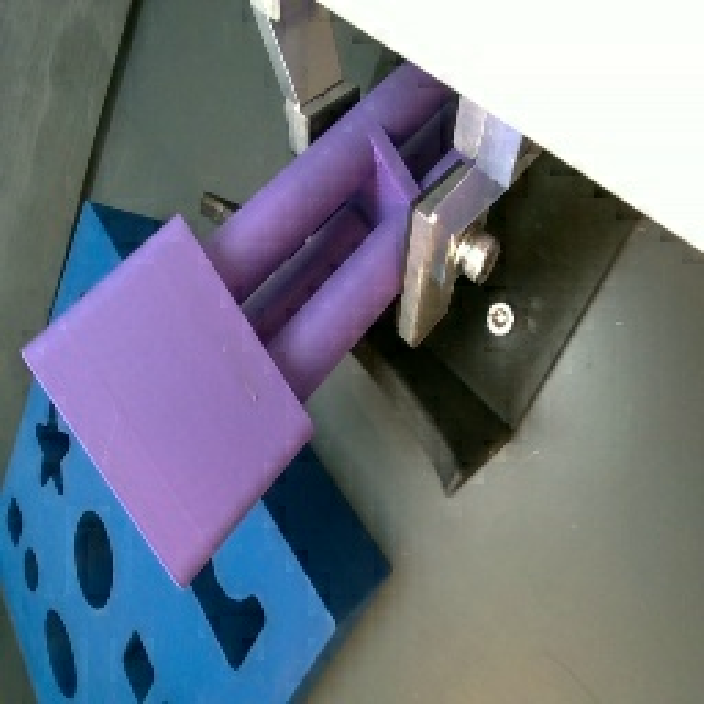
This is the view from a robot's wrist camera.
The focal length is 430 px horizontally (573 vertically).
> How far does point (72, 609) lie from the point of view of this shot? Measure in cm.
26.3
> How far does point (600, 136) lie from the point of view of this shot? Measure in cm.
6.5
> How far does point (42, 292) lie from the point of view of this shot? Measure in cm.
35.7
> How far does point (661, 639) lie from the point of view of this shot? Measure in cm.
14.9
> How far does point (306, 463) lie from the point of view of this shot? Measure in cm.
21.7
